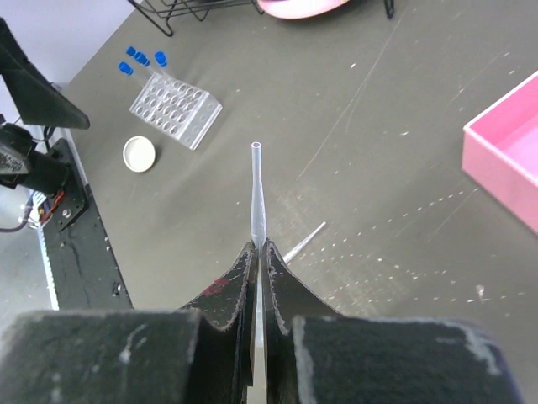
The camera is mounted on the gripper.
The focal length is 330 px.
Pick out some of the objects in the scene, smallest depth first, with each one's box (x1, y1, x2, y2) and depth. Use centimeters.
pink box: [462, 72, 538, 234]; 28.0 cm
white test tube rack: [129, 72, 222, 151]; 45.1 cm
white round lid: [123, 136, 156, 173]; 49.1 cm

